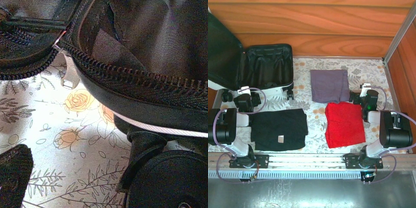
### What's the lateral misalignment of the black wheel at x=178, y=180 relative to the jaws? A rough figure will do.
From here, 25 mm right.

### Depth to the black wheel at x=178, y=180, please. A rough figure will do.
Looks like 94 mm.

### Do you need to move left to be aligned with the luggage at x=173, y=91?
Nope.

